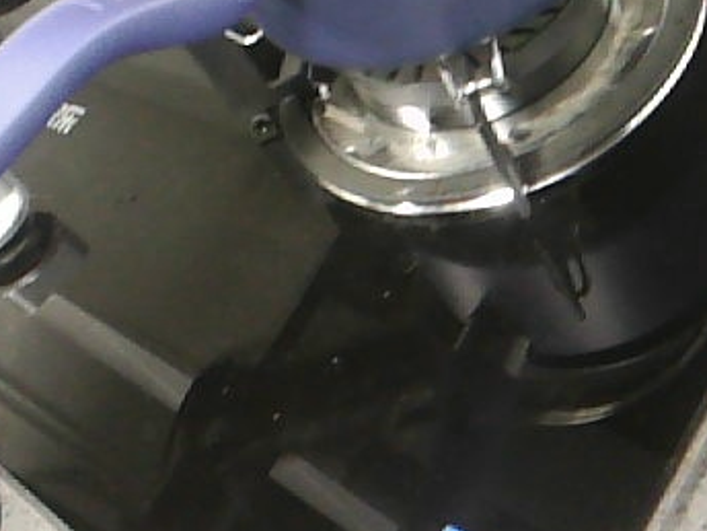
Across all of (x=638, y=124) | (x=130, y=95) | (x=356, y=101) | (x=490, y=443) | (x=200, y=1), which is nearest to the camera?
(x=200, y=1)

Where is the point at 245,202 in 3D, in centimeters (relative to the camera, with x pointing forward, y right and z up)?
(42.0, -4.5, 2.6)

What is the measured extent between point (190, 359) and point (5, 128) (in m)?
0.174

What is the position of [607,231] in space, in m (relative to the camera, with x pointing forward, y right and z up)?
(0.333, 0.084, 0.011)

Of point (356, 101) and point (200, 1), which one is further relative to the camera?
point (356, 101)

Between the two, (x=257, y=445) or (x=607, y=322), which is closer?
(x=607, y=322)

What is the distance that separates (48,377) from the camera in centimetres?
41.1

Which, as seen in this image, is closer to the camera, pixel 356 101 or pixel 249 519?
pixel 249 519

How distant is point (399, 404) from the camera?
1.082ft

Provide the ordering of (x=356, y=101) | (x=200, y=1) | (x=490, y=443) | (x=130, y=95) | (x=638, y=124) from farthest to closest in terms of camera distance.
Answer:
(x=130, y=95)
(x=356, y=101)
(x=638, y=124)
(x=490, y=443)
(x=200, y=1)

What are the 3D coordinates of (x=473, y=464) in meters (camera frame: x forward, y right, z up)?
(0.307, 0.036, -0.059)

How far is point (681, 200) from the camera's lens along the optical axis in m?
0.328

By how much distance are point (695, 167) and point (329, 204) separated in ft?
0.459

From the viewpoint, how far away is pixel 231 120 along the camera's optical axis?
0.458m

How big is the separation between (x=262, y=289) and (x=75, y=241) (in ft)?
0.372

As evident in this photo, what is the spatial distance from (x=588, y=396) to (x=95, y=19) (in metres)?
0.176

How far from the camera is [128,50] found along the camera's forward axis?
0.249 metres

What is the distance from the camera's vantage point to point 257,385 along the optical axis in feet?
1.182

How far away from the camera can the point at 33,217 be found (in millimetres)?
476

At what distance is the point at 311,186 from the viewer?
409 millimetres

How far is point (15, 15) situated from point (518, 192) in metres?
0.393

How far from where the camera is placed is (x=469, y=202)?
35.6cm

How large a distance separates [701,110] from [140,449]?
0.231 meters
